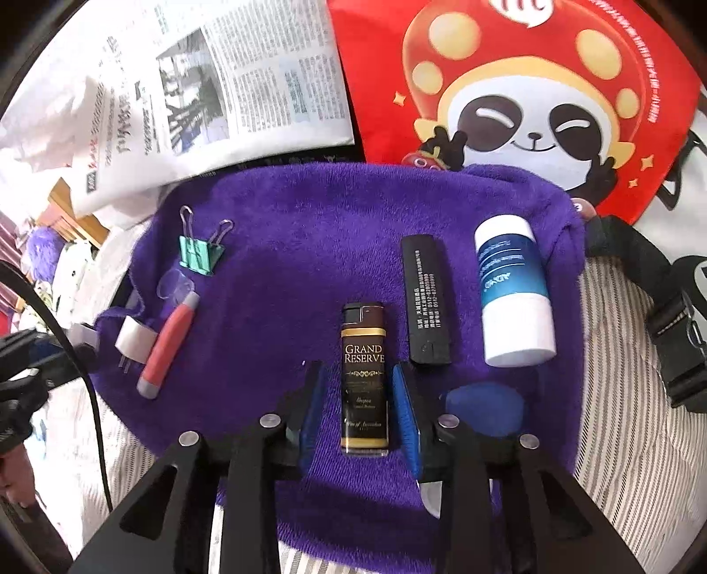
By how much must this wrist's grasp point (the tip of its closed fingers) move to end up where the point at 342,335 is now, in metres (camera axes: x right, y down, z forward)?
(-0.010, -0.018, 0.011)

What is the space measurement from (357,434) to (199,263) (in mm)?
171

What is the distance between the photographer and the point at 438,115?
0.128 metres

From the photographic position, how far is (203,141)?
0.540 feet

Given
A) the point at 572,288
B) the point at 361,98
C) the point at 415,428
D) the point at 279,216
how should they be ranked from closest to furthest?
the point at 415,428 < the point at 572,288 < the point at 361,98 < the point at 279,216

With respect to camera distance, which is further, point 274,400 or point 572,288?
point 274,400

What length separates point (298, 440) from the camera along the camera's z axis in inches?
2.79

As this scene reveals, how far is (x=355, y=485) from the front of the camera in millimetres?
114

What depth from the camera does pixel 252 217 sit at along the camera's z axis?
0.670 feet

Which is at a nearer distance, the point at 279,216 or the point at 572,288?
the point at 572,288

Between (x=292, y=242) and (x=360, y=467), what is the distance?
0.151m

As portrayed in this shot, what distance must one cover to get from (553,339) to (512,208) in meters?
0.082

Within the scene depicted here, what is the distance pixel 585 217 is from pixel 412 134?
13.7 cm

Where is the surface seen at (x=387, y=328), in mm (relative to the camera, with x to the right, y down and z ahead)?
(15, 16, 148)

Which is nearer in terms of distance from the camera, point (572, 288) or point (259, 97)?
point (572, 288)

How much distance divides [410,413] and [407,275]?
0.083 m

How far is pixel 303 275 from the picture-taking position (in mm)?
173

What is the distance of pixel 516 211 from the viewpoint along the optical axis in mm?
136

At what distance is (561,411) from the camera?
8.8cm

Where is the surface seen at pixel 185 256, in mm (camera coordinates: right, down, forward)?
(-146, -36, 192)

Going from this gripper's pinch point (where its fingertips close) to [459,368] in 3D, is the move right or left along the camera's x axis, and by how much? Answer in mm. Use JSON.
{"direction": "right", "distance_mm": 50}

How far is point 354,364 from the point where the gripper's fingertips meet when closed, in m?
0.006

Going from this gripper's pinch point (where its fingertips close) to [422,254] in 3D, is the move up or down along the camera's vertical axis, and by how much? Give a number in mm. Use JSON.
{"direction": "up", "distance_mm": 63}

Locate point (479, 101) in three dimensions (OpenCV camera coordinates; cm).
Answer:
(6.6, -10.9, 11.0)

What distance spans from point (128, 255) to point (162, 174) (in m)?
0.159

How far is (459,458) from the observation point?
0.197 ft

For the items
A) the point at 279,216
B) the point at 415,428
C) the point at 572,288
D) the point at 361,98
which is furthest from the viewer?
the point at 279,216
